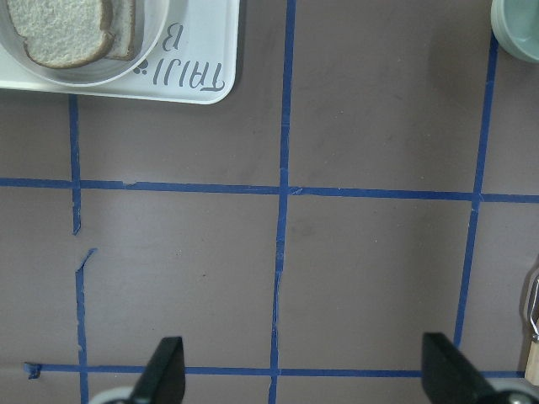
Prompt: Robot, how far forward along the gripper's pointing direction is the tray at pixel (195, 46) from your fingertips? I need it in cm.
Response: Still 30.1 cm.

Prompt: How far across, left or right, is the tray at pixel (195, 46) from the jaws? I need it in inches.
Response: Probably 3.8 in left.

